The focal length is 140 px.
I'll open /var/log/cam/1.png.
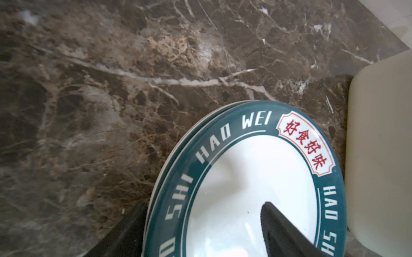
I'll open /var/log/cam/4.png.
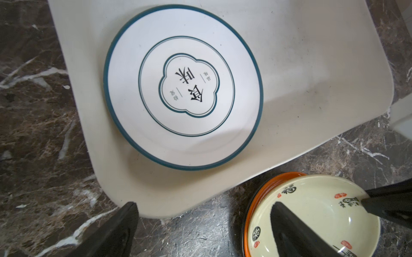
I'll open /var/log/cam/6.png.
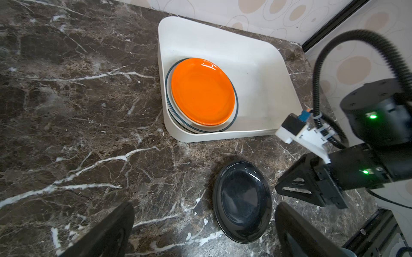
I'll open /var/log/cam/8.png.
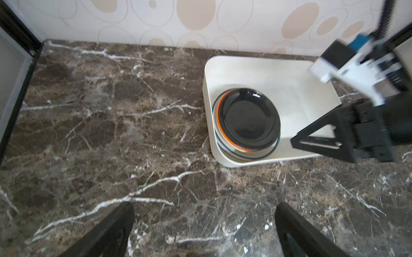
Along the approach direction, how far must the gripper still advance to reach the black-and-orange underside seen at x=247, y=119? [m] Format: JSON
{"result_m": 0.255}

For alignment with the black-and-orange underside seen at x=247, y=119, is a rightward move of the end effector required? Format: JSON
{"result": true}

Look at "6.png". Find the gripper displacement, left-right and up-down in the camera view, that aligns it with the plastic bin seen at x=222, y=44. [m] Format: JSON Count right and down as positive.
{"right_m": 0.058, "down_m": -0.103}

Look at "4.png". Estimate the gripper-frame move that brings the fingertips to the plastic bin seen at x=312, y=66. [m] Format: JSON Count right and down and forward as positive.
{"right_m": 0.201, "down_m": -0.064, "forward_m": 0.219}

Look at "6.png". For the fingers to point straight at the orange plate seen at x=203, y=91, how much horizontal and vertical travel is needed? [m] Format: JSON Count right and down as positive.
{"right_m": 0.002, "down_m": -0.013}

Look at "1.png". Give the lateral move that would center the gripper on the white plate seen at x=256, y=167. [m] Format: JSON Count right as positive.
{"right_m": 0.044}

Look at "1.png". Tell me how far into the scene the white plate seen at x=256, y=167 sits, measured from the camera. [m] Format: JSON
{"result_m": 0.119}

